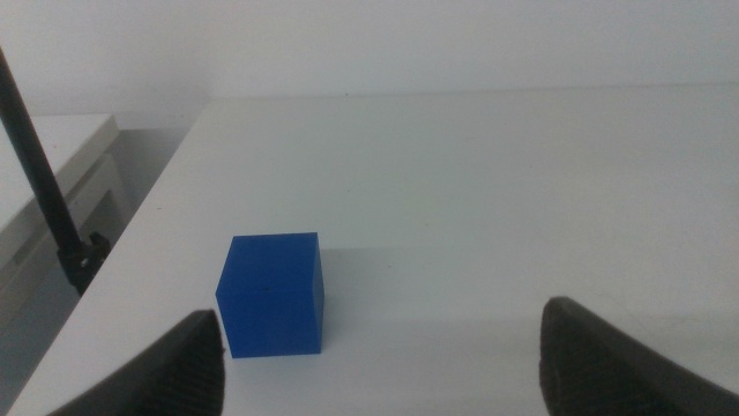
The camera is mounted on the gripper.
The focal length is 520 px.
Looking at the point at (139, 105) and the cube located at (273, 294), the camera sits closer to the cube located at (273, 294).
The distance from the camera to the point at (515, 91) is 61 centimeters.
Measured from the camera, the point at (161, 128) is 63 centimeters away.
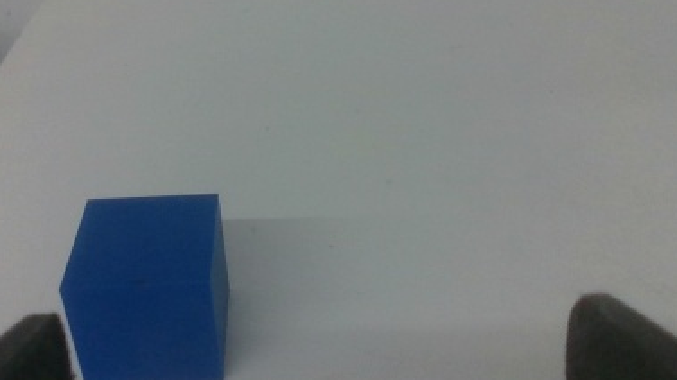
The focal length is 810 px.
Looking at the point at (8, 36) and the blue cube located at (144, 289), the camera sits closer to the blue cube located at (144, 289).
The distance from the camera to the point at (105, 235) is 29 centimeters.
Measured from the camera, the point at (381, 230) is 37 centimeters away.
